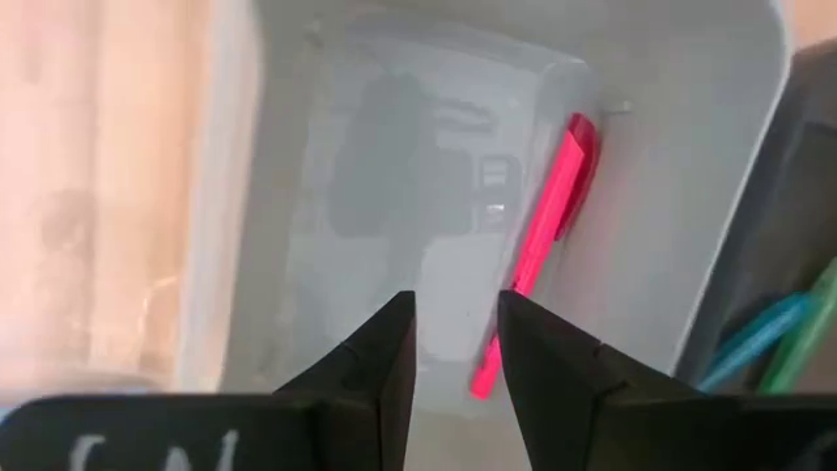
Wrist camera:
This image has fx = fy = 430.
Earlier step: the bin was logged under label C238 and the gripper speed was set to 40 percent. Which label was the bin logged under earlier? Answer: The bin was logged under label C238.
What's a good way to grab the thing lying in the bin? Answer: Pinch it gently across its narrow middle
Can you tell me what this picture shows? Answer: A black two-fingered gripper is held above a pale plastic bin with a bright pink pen-like object inside, next to a dark container holding blue and green items.
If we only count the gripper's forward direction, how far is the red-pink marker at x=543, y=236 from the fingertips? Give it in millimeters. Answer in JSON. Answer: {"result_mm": 79}
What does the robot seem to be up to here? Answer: Picking up or placing a pen
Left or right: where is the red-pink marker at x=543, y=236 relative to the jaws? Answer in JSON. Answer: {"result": "right"}
